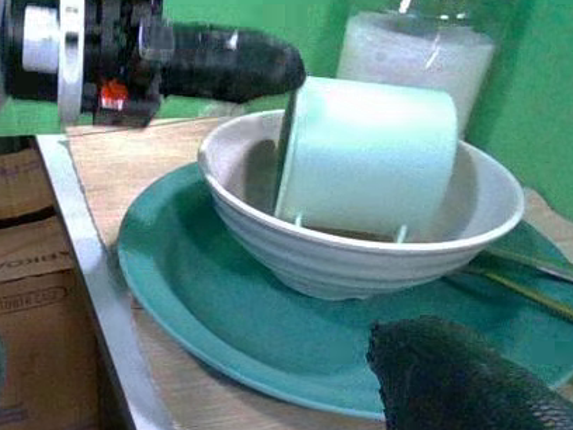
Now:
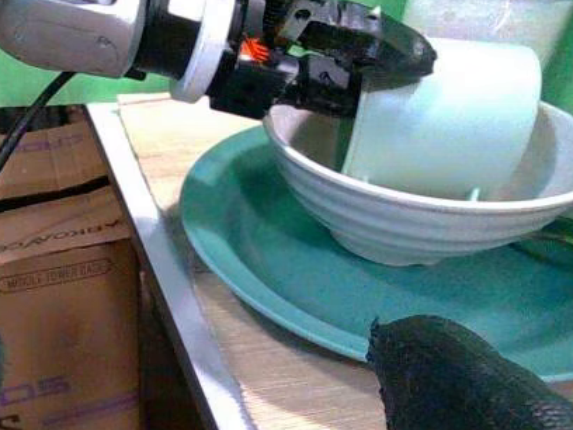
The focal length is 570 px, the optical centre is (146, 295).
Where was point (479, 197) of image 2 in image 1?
[407, 236]
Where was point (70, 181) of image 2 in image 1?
[25, 209]
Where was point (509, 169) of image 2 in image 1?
[433, 209]
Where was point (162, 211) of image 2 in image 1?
[105, 246]
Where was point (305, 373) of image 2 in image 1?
[238, 411]
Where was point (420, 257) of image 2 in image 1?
[355, 293]
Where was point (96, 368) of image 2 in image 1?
[53, 396]
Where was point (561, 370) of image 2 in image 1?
hidden
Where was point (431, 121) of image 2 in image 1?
[357, 162]
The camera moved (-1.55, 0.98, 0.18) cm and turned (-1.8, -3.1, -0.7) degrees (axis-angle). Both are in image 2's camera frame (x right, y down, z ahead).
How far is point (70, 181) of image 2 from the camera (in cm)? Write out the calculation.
Same point in image 1: (25, 209)
Lens distortion: small
With the camera's turn undone = (25, 209) rotated by (1.8, 3.1, 0.7) degrees = (58, 190)
Disparity in x = 58 - 70 = -12 px
Pixels from centre = 58 - 146 = -88 px
Depth = (focal length * move right - pixels from centre * move ahead) / disparity = (570 * (-1.55) - (-88) * 0.18) / (-12) = (-883.5 - (-15.84)) / (-12) = -867.66 / (-12) = 72.3 cm
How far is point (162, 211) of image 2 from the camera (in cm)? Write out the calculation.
Same point in image 1: (105, 246)
Lens distortion: small
With the camera's turn undone = (105, 246) rotated by (1.8, 3.1, 0.7) degrees = (137, 228)
Disparity in x = 137 - 162 = -25 px
Pixels from centre = 137 - 146 = -9 px
Depth = (focal length * move right - pixels from centre * move ahead) / disparity = (570 * (-1.55) - (-9) * 0.18) / (-25) = (-883.5 - (-1.62)) / (-25) = -881.88 / (-25) = 35.3 cm
